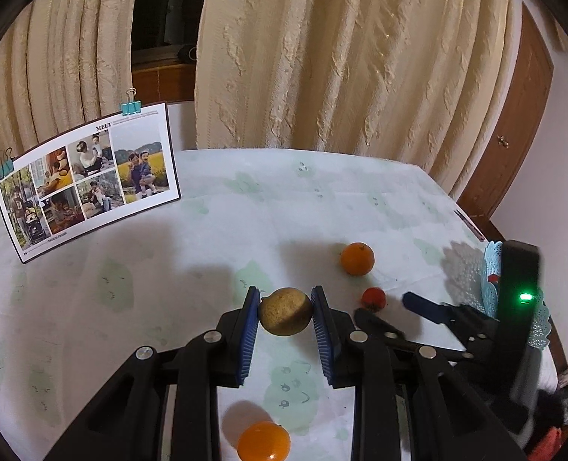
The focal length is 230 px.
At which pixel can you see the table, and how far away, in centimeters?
[307, 197], 35.0 centimeters

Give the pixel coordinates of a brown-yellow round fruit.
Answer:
(285, 311)

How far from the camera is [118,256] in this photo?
220 mm

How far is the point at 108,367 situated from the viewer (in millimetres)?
133

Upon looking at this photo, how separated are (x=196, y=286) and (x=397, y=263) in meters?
0.25

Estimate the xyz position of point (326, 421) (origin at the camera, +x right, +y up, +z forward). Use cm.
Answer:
(3.5, -15.8, 13.9)

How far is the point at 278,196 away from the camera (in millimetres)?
341

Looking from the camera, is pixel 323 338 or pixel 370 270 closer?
pixel 323 338

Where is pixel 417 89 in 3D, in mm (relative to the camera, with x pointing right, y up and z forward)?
(455, 486, 579)

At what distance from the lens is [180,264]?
0.23 metres

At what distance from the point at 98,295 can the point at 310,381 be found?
230 mm

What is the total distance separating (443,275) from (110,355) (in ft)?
1.38

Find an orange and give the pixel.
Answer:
(264, 449)

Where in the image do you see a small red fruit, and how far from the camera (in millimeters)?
(373,298), 216 millimeters

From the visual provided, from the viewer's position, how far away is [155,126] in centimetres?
24.3

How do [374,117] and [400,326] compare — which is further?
[374,117]

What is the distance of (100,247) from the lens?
22.2cm

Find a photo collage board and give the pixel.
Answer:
(89,182)

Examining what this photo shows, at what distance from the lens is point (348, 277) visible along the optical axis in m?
0.25

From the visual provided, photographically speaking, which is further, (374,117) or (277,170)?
(374,117)

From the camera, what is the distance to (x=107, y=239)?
0.23m

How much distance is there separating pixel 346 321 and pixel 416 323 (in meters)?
0.19

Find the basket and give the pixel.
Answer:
[492,275]
